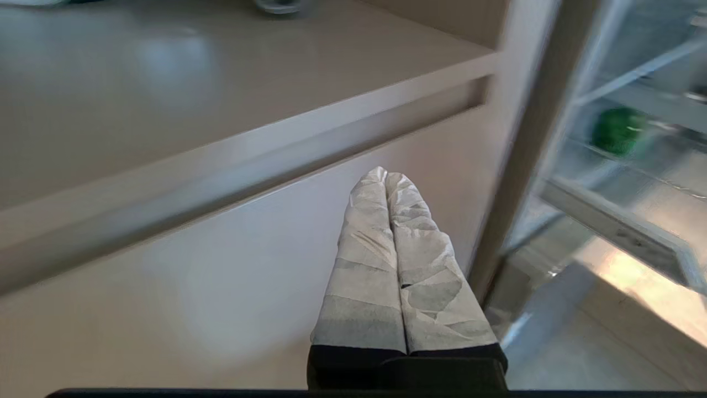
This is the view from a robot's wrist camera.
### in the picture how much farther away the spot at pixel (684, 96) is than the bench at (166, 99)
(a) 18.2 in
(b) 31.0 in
a

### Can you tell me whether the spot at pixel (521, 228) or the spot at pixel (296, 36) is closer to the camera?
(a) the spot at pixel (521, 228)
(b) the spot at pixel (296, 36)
b

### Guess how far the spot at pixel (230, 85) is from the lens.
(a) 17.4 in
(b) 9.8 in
b

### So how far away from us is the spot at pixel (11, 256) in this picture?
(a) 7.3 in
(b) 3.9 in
a

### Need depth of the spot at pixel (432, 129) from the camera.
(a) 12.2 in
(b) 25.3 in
a

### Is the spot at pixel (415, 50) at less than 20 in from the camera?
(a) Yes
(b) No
a

